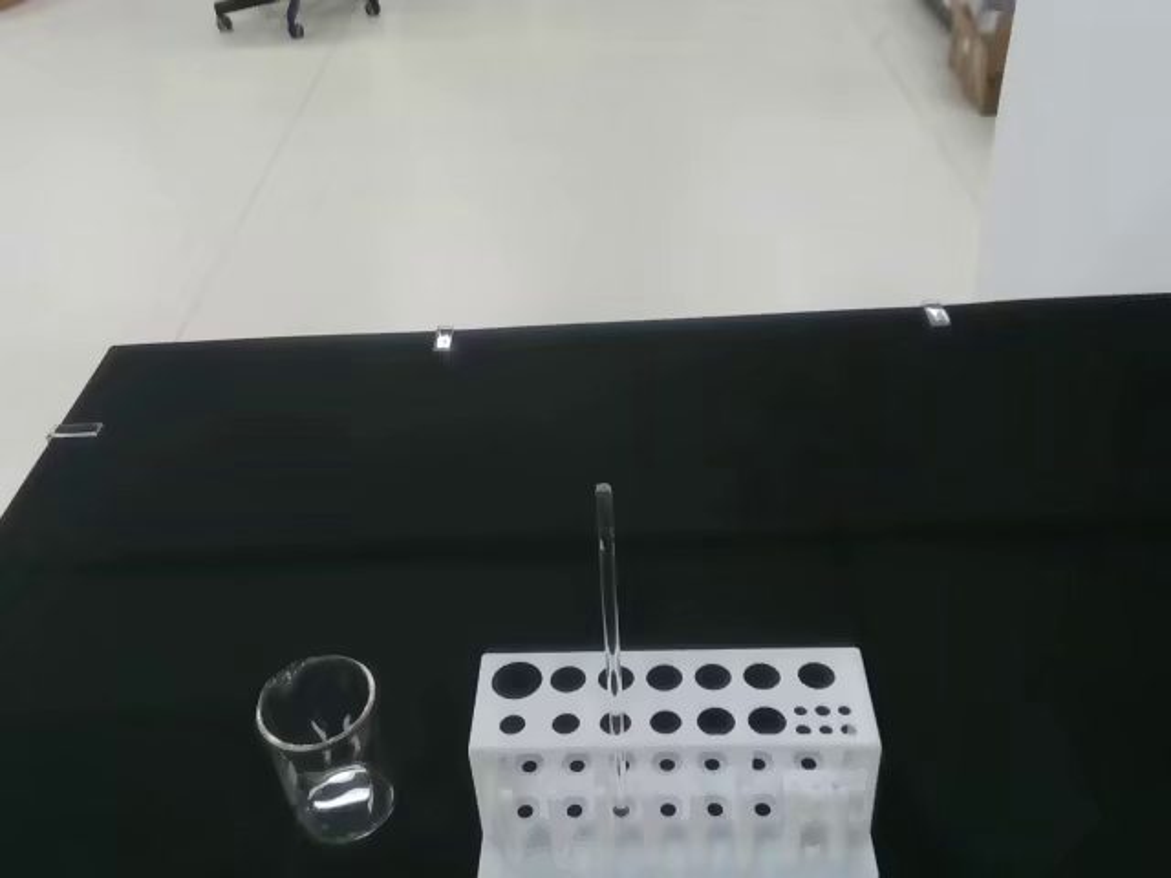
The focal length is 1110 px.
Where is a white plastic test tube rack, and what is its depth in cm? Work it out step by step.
Position in the image: (751, 745)
Opposite edges: (471, 762), (879, 762)
Size in pixels = 879 - 471 = 408 px
Actual size ≈ 22.7 cm
Distance from the camera = focal length * actual size / size in pixels = 1110 * 22.7 / 408 = 61.8 cm
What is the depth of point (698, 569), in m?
0.85
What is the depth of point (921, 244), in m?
2.74
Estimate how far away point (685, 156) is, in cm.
324.3
